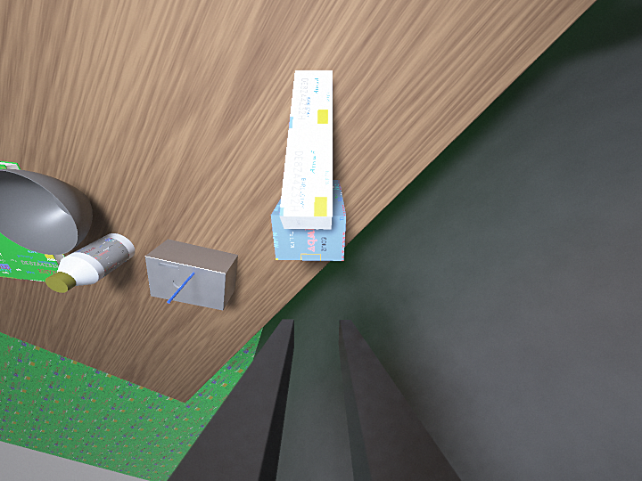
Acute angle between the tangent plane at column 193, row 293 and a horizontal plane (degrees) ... 0°
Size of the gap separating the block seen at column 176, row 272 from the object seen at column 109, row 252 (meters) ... 0.06 m
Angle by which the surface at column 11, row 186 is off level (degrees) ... 61°
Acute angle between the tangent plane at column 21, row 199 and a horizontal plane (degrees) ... 56°
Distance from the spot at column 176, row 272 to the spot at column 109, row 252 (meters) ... 0.12 m
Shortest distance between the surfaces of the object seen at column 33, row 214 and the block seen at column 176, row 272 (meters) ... 0.09 m
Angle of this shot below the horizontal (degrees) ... 62°
